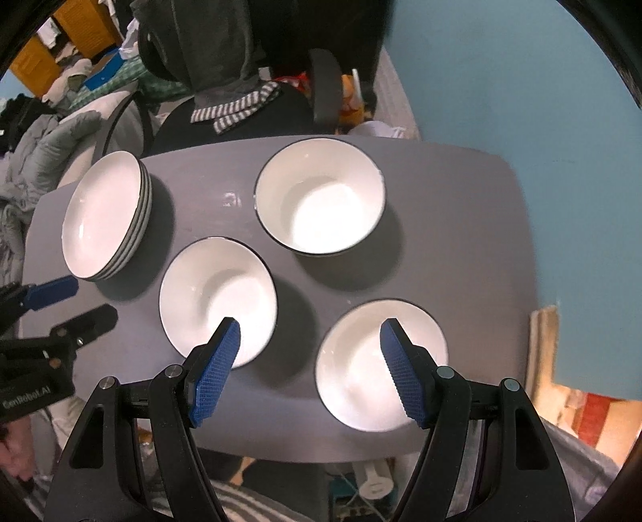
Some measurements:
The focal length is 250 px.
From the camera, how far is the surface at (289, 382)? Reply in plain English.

I'd say 21.5 centimetres.

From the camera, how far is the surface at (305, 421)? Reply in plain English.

The surface at (305, 421) sits about 20.7 centimetres away.

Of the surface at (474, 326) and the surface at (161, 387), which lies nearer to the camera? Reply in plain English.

Looks like the surface at (161, 387).

